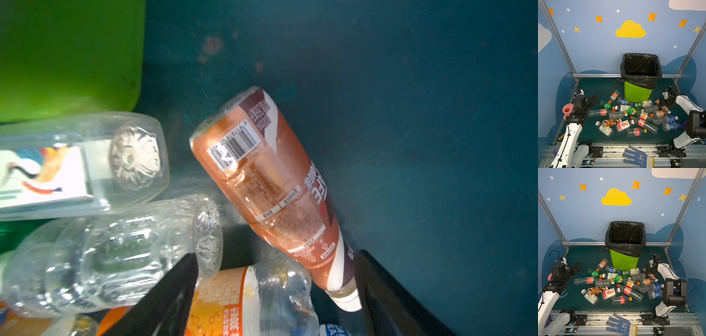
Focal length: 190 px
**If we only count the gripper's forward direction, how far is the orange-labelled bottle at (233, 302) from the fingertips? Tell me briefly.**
0.3in from the fingertips.

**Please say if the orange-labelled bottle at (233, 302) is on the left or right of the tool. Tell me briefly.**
That's left.

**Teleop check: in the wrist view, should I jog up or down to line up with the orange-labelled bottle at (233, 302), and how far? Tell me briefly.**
Offset is 1.8in down.

